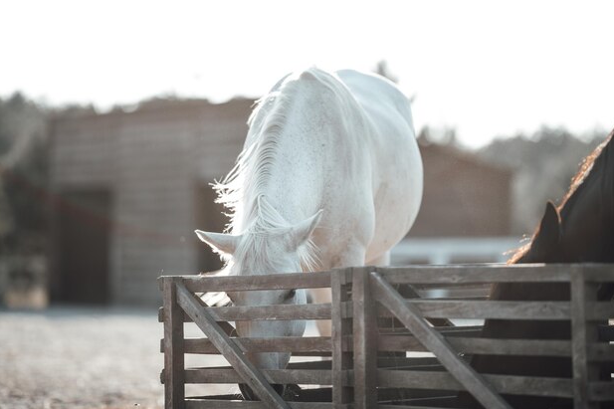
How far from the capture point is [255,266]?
9281mm

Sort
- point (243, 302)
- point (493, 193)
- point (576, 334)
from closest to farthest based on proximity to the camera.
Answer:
point (576, 334) → point (243, 302) → point (493, 193)

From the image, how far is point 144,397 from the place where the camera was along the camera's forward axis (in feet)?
48.0

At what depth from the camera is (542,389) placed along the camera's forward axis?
24.0ft

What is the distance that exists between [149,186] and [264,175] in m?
41.2

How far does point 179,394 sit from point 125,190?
42.8 meters

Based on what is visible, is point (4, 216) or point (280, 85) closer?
point (280, 85)

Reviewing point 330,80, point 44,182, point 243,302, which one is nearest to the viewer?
point 243,302

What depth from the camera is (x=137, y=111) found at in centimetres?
5119

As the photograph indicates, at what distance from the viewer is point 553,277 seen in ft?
23.7

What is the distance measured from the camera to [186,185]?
49.8 meters

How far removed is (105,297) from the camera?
194ft

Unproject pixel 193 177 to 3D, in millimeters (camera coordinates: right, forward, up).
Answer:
(-3256, 49378, 771)

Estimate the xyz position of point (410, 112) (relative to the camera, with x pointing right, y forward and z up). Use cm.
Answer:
(103, 1719, 91)

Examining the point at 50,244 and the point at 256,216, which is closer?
the point at 256,216

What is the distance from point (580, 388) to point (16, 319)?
32.9 m

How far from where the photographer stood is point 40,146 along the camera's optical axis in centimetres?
6901

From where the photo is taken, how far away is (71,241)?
185 feet

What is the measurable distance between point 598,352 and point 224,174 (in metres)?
40.2

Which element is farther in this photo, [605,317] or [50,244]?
[50,244]

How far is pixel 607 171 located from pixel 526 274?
1647mm

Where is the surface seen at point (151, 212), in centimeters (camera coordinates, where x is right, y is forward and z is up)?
(-458, 5079, -24)

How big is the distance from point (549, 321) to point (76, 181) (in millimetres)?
46723
